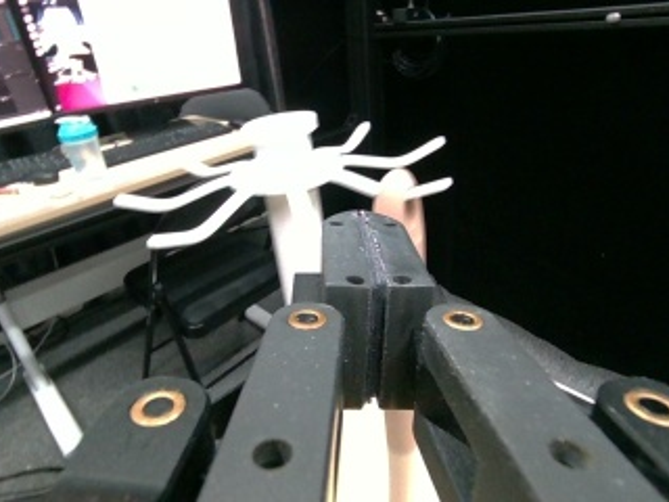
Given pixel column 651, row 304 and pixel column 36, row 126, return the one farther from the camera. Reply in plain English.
That would be pixel column 36, row 126.

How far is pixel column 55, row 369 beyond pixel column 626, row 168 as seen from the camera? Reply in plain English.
Around 0.6 m, I think.

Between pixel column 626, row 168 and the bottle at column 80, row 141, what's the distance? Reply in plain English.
Close to 1.3 m.

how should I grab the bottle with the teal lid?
Gently around the body, kept upright.

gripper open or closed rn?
The gripper is closed, with its fingertips together.

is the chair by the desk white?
No, the chair is black.

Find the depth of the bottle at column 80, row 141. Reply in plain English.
Its depth is about 1.1 m.

